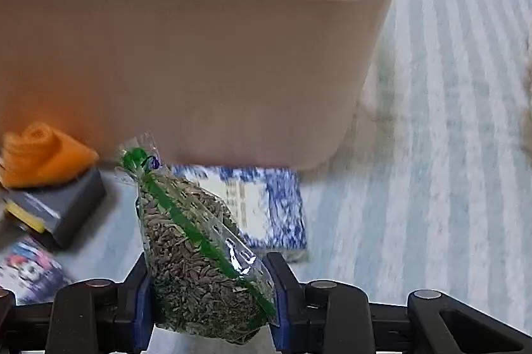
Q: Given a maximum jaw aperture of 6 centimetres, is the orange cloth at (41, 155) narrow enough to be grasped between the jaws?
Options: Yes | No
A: Yes
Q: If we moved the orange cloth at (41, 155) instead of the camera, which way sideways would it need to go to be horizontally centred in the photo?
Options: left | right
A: right
